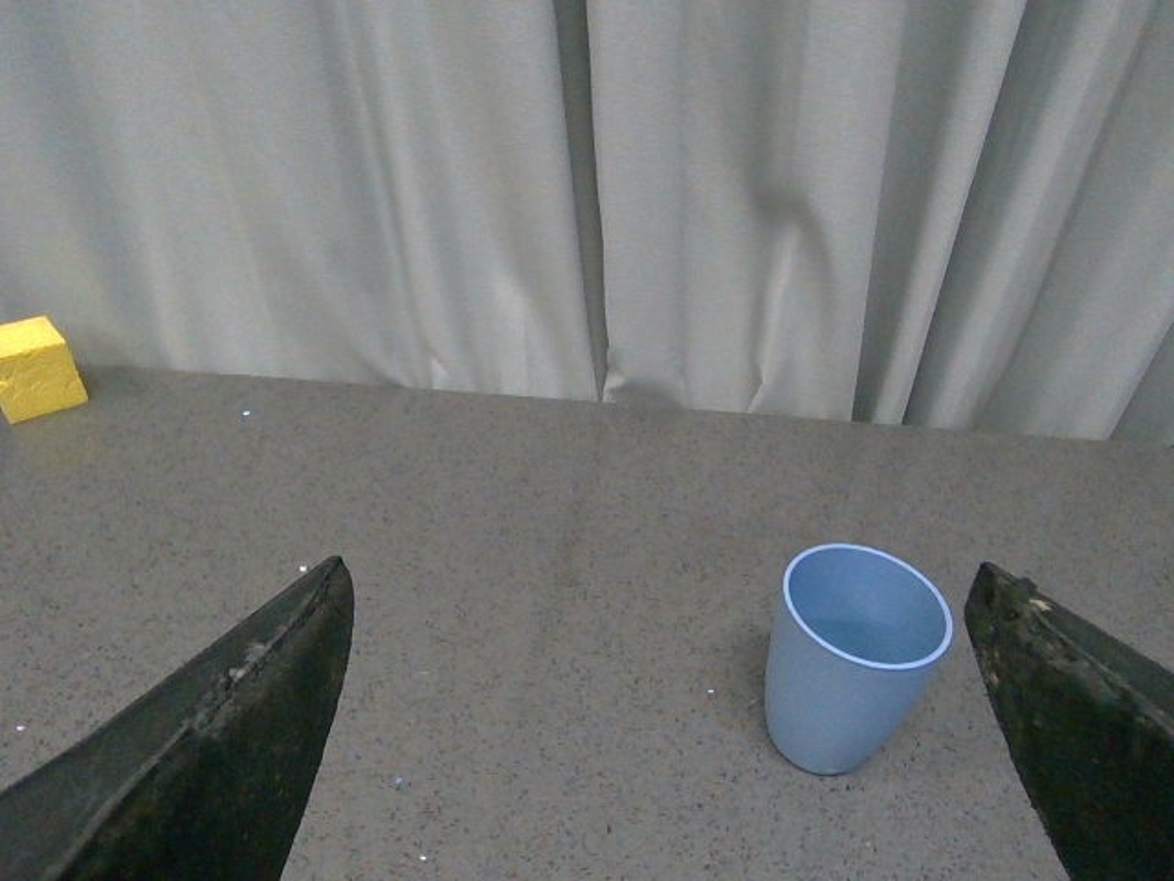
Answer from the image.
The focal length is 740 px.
Prompt: For the log: distance between the yellow block seen at 37,368 and the blue cup seen at 853,663?
Response: about 65.8cm

Prompt: Length of the blue cup seen at 853,663 (longest side)?
Response: about 11.7cm

Prompt: will need to grip the blue cup seen at 853,663, how wide is it
Response: about 7.3cm

Prompt: Let me know the depth of the yellow block seen at 37,368.
Response: about 60.1cm

